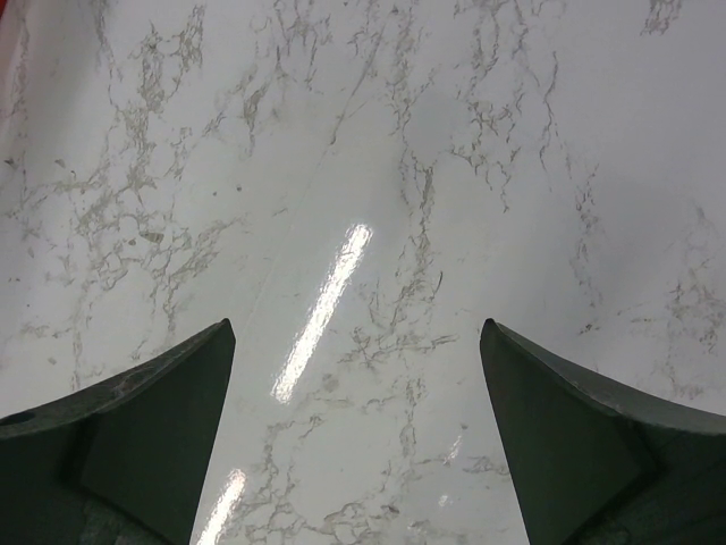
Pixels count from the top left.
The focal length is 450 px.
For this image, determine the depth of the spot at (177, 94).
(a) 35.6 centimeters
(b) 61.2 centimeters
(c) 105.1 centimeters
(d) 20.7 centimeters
a

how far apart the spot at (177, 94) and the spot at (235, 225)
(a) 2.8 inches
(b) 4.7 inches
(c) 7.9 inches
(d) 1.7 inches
b

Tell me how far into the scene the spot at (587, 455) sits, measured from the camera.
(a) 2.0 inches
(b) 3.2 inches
b

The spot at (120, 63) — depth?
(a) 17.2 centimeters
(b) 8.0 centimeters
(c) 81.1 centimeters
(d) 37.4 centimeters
d

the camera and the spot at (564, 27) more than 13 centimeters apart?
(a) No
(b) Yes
b

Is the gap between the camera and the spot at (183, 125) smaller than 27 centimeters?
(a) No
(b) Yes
a

